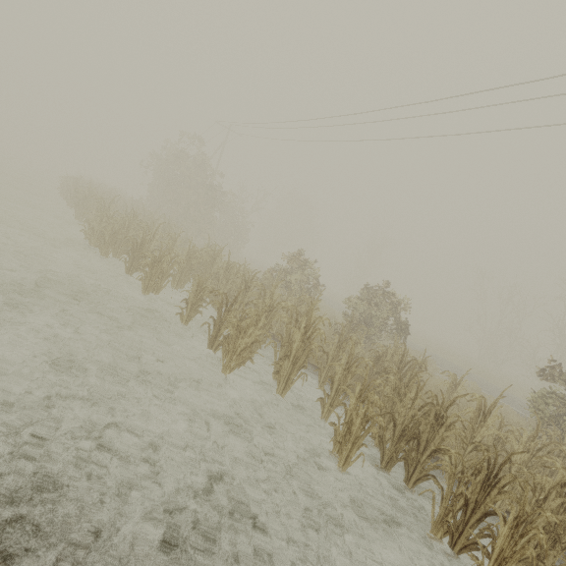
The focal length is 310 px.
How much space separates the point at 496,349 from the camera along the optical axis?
110ft

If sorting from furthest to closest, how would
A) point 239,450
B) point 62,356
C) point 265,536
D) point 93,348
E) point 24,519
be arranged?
point 93,348 → point 62,356 → point 239,450 → point 265,536 → point 24,519

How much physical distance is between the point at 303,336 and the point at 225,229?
2414 centimetres

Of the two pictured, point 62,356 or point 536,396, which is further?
point 536,396

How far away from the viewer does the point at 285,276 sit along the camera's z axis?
43.0 feet

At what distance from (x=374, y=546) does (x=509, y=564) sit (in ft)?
4.23

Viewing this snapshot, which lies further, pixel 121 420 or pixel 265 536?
pixel 121 420

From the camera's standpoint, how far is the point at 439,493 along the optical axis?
5103 millimetres

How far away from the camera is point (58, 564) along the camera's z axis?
84.8 inches

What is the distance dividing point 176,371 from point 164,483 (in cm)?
242

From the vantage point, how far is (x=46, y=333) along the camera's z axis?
4.88m

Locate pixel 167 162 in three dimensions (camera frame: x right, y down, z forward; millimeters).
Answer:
(-8848, -9194, 24207)

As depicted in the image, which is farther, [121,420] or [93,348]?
[93,348]

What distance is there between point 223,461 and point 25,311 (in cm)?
419

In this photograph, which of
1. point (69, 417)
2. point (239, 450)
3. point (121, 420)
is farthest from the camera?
point (239, 450)

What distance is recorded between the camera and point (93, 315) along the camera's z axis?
6203 mm

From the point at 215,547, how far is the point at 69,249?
34.5 feet

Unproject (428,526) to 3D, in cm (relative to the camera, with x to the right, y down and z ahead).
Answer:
(198, 330, 422)

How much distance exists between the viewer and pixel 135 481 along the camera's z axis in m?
3.03

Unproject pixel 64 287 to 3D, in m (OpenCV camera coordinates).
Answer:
(-4.84, 0.10, 6.98)

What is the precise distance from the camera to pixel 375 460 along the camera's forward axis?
5297 mm

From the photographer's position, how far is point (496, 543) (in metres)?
3.13
